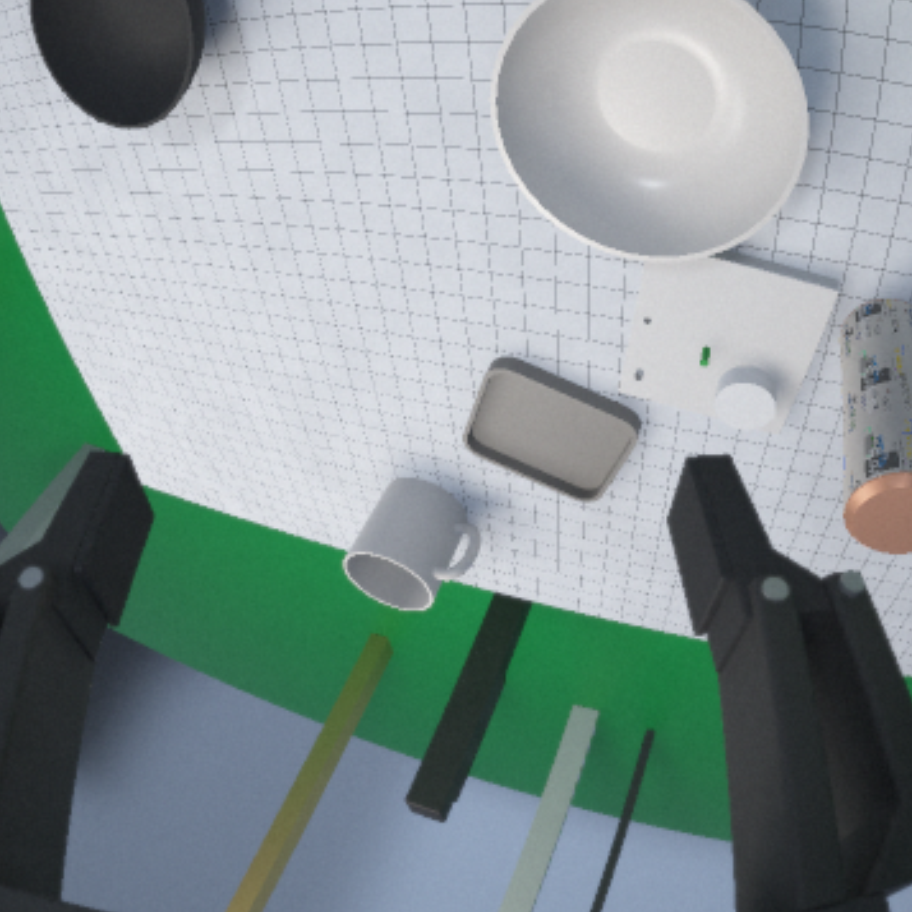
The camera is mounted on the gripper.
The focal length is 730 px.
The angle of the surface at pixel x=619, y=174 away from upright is 56 degrees.
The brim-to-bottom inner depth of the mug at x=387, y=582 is 78 millimetres.
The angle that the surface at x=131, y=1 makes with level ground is 1 degree.
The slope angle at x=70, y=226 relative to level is 0 degrees.
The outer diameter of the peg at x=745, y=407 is 36 millimetres.
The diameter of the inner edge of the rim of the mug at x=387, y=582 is 74 millimetres.
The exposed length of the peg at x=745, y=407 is 15 millimetres.
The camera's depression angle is 37 degrees.
